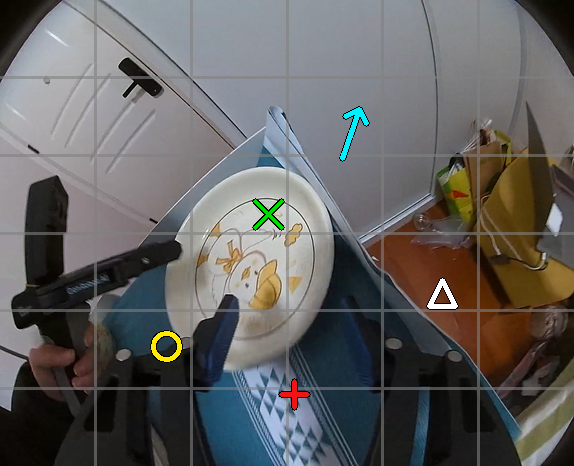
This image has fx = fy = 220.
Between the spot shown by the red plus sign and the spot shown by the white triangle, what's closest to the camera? the spot shown by the red plus sign
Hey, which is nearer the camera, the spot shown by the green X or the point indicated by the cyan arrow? the spot shown by the green X
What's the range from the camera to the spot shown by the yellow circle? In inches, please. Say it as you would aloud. nine inches
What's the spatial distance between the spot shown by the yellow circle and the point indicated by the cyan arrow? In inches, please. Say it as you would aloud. twenty-one inches
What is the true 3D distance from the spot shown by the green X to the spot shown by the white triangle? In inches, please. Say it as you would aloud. thirty-one inches
